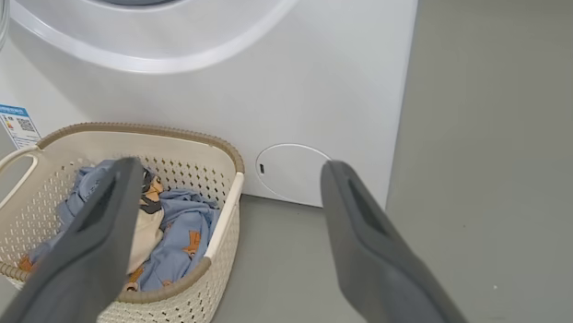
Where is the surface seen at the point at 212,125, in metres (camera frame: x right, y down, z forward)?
(-0.089, -0.042, 0.539)

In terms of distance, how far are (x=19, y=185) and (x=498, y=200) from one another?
59.8 cm

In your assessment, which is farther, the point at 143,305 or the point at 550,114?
the point at 550,114

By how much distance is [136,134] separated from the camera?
0.563 m

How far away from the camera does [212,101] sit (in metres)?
0.511

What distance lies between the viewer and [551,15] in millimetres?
966

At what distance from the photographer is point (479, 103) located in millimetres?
778

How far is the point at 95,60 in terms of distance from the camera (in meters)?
0.505

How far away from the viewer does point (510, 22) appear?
95.1cm

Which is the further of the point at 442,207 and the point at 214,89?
the point at 442,207

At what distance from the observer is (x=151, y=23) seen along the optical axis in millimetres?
470

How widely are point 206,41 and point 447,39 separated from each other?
0.604 meters

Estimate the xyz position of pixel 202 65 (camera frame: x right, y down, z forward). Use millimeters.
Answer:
(-91, -102, 478)

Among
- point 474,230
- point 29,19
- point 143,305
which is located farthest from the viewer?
point 474,230

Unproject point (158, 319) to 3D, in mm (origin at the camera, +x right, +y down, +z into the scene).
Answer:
(-119, 145, 432)

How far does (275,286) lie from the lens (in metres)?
0.554

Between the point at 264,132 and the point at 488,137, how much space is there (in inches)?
14.65

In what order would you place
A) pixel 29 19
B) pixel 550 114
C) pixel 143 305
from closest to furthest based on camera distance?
pixel 143 305
pixel 29 19
pixel 550 114

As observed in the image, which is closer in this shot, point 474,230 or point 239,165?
point 239,165

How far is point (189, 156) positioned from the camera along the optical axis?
1.856 feet

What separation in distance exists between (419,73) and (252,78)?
0.455 meters

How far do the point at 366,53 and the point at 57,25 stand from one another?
1.162 ft

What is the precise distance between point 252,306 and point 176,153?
7.81 inches
